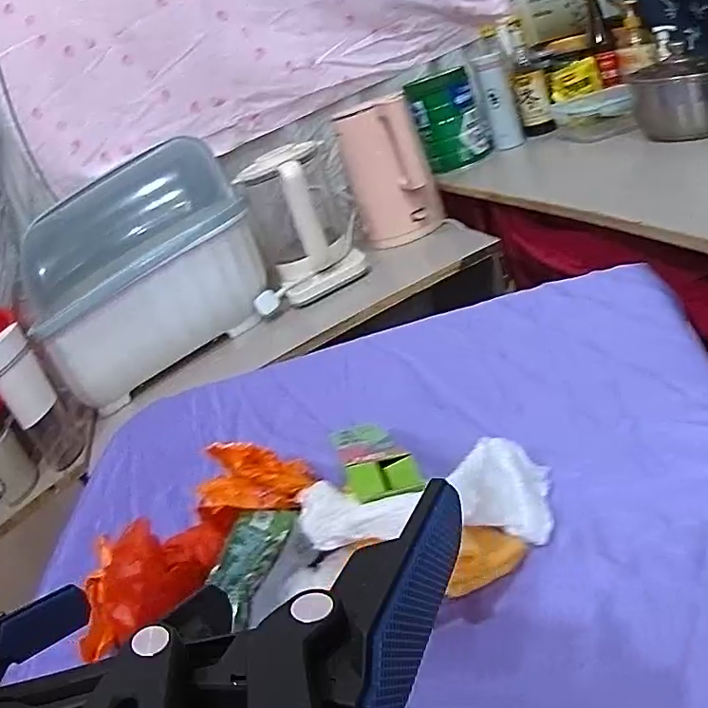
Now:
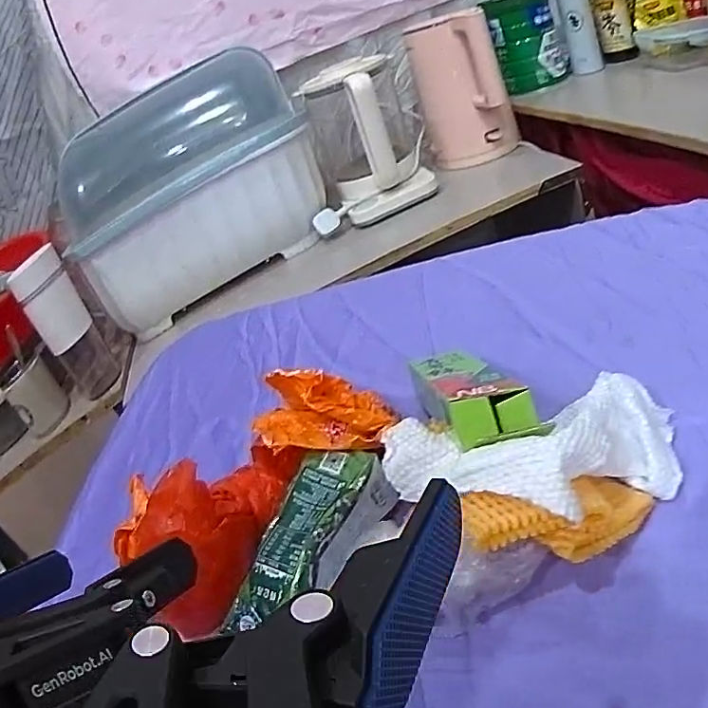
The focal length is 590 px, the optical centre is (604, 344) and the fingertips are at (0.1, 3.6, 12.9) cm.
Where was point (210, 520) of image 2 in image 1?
[163, 567]
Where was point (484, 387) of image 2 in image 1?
[376, 454]
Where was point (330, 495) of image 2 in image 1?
[260, 546]
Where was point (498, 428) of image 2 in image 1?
[386, 486]
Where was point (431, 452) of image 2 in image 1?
[337, 509]
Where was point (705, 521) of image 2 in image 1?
[575, 561]
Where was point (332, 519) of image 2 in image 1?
[261, 565]
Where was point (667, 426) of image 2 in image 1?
[543, 481]
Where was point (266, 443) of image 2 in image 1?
[207, 505]
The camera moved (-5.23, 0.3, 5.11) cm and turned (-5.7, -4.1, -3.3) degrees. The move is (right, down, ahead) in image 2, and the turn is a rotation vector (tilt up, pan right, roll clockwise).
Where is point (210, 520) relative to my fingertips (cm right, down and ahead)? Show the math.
Same point in image 1: (163, 567)
Lens distortion: too large to triangulate
Depth by eye ≈ 22.4 cm
Right of the camera ≈ -18.6 cm
Down from the camera ≈ 8.3 cm
Offset = (right, down, depth) − fingertips = (-18.6, 8.3, 22.4) − (0.1, 3.6, 12.9) = (-18.7, 4.7, 9.5) cm
Would the fingertips close on that exact spot? no
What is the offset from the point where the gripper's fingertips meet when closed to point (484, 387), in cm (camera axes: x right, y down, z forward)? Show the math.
Same point in image 1: (376, 454)
Lens distortion: too large to triangulate
Depth by eye ≈ 27.6 cm
Right of the camera = (x − centre x) × depth / focal length = (484 − 604) × 27.6 / 590 = -5.6 cm
Down from the camera = (y − centre y) × depth / focal length = (387 − 344) × 27.6 / 590 = 2.0 cm
Offset = (right, down, depth) − fingertips = (-5.6, 2.0, 27.6) − (0.1, 3.6, 12.9) = (-5.7, -1.6, 14.7) cm
Would the fingertips close on that exact spot? no
